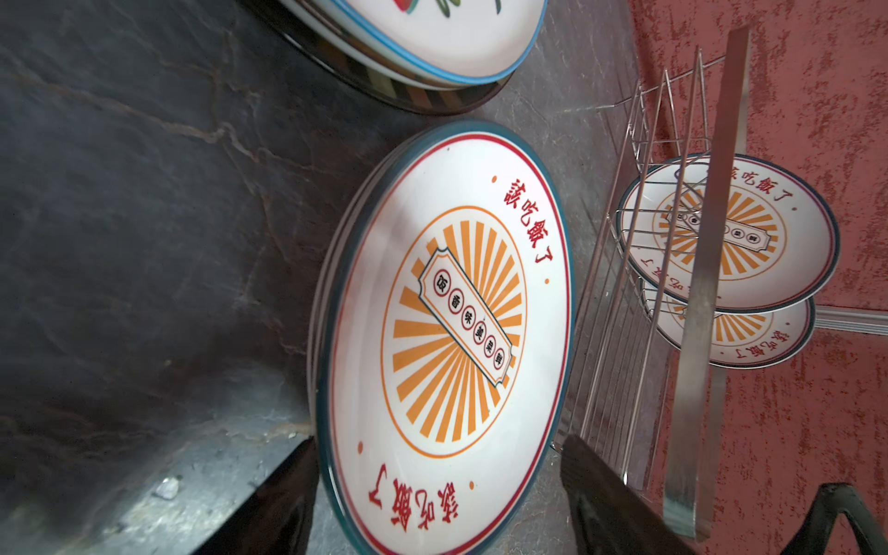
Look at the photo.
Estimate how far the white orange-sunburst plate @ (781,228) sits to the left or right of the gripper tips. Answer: Right by 34.2 cm.
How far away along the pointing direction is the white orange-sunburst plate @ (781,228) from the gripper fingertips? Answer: 22.9 cm.
